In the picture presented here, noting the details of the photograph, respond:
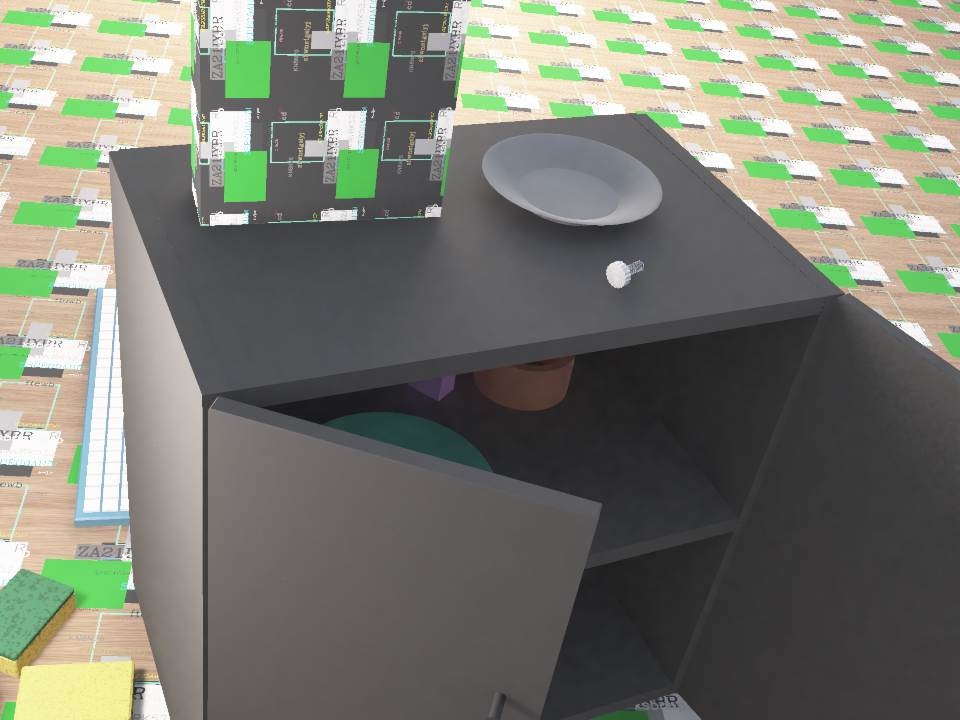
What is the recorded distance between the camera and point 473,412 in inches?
42.67

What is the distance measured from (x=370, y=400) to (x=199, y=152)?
34.6 centimetres

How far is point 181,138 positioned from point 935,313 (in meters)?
1.275

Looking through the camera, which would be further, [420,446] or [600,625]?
[600,625]

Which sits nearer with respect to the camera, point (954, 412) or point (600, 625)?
point (954, 412)

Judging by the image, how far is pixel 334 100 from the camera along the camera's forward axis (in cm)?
79.7

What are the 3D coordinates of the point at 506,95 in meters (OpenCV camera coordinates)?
(0.052, -0.521, 2.266)

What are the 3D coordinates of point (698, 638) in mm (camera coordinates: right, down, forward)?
(214, 273, 1129)

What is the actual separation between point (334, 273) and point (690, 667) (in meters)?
0.592

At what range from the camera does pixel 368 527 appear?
0.699 m

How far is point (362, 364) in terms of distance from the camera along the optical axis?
2.391 ft

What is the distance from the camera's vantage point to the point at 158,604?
1.025 m

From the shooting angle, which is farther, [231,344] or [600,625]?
[600,625]

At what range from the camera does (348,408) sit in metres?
1.063

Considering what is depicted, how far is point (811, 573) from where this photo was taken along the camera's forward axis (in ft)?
3.205

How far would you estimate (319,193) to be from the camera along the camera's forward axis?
0.839 m

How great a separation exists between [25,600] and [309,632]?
1.567 feet
